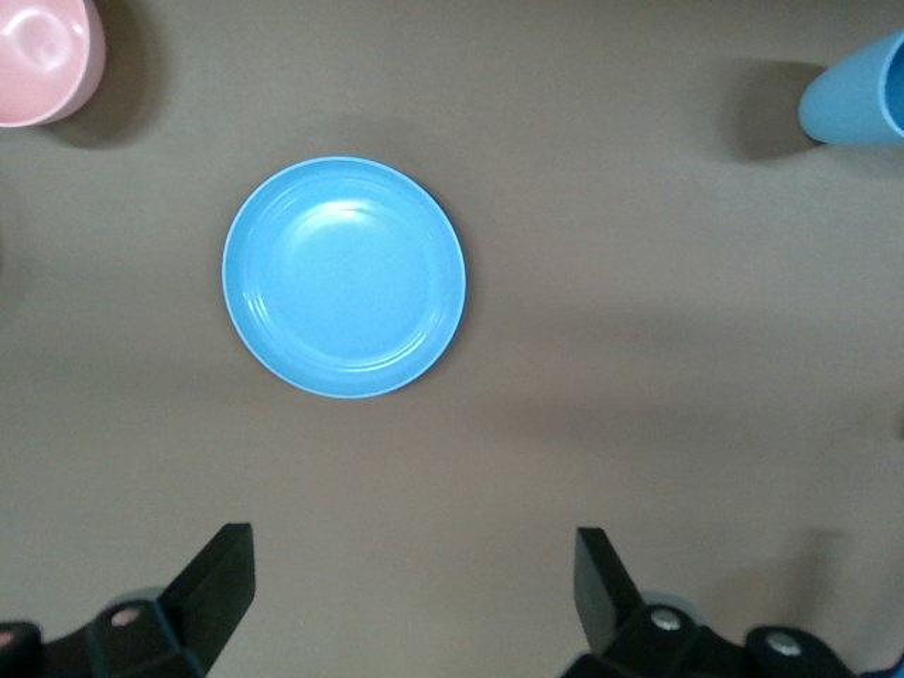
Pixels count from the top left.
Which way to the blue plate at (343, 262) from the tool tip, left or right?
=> Left
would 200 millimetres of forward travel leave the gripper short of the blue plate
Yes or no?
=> Yes
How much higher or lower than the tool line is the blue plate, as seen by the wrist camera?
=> Up: 91 millimetres
